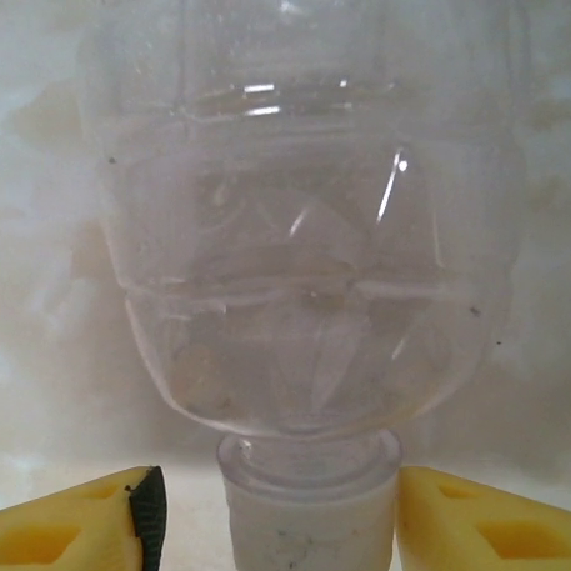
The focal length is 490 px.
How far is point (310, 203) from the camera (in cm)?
10.8
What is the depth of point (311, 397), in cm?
8.9
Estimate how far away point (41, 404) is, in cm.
11.1
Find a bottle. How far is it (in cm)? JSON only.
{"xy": [310, 168], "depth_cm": 10.9}
